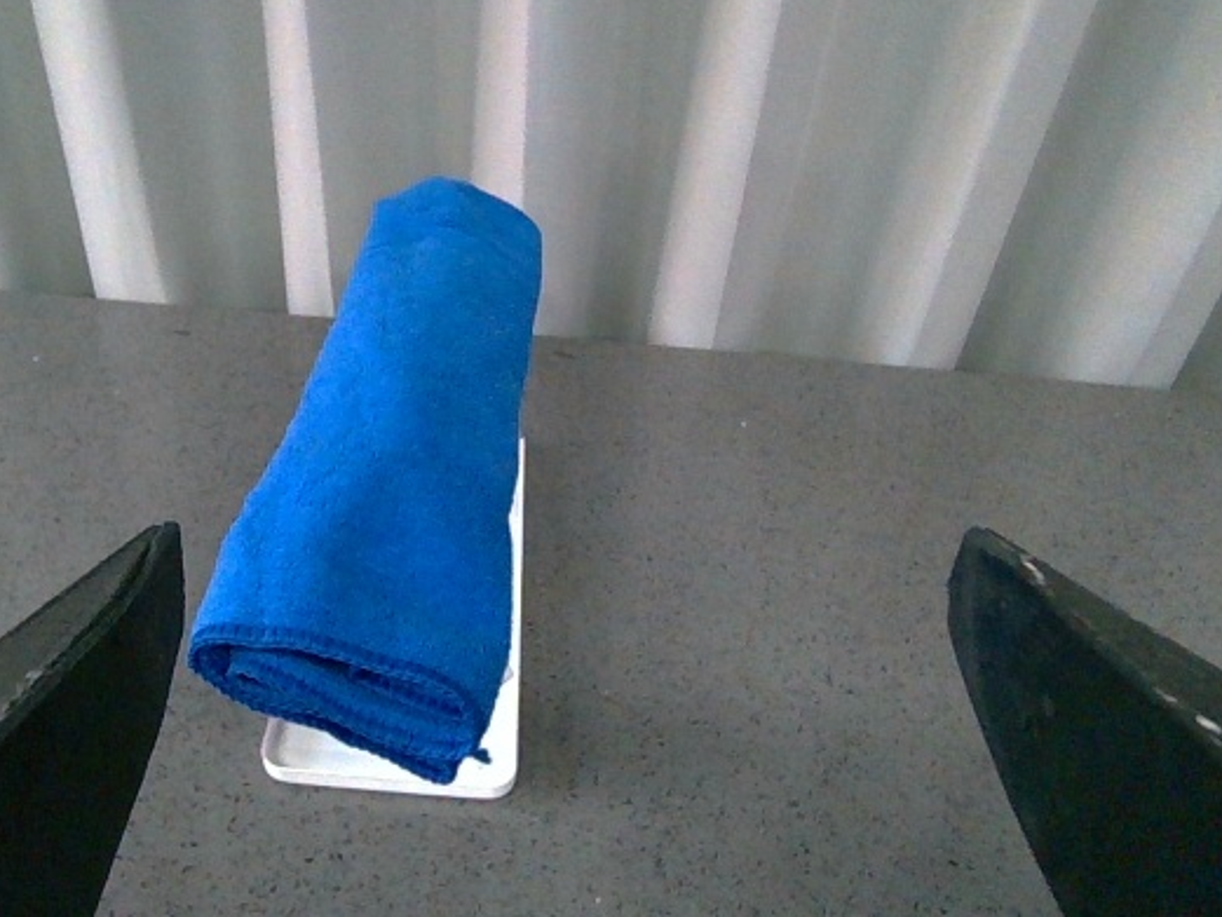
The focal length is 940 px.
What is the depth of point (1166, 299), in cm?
64.3
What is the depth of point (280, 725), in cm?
40.6
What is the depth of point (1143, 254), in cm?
63.5
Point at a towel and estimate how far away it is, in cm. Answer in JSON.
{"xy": [392, 472], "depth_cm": 31.6}
